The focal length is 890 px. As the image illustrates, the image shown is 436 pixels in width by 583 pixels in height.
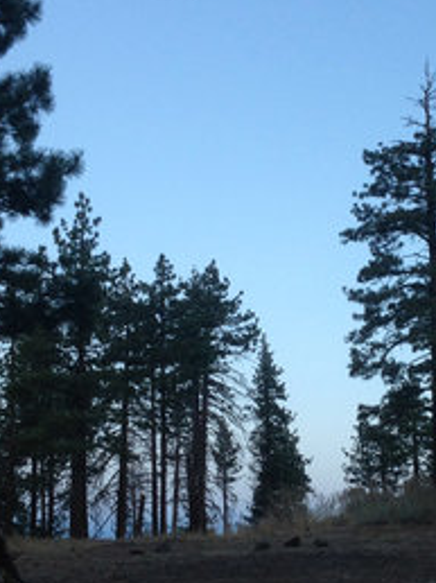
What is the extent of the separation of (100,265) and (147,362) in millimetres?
6448

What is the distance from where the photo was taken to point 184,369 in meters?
38.8

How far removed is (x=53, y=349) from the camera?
116 feet

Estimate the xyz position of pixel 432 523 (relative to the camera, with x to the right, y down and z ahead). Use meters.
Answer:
(3.79, 4.11, 15.17)

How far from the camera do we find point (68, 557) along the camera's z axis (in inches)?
454

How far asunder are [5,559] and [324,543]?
27.1 feet

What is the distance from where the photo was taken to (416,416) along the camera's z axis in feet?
92.8

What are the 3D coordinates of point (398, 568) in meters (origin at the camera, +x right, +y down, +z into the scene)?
(1.49, 2.30, 7.11)

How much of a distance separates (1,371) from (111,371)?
16.4 ft

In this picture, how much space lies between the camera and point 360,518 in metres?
17.4

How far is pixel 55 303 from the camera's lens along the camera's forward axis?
15.1 m

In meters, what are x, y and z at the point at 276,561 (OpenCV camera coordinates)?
(0.57, 2.61, 8.43)

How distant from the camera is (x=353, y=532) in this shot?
47.4 feet

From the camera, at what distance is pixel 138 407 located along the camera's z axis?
42.3 meters

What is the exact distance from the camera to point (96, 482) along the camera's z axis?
39.7 metres
